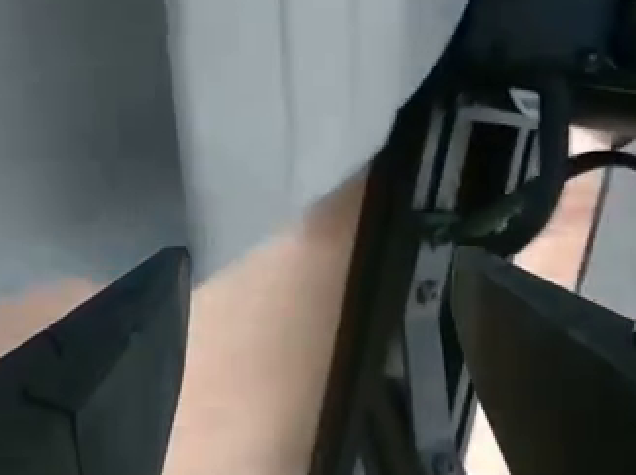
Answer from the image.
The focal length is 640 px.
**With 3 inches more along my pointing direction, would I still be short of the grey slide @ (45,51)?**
No.

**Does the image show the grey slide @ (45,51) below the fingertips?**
No.

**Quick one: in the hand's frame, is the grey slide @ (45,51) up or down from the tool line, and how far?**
1.2 inches up.

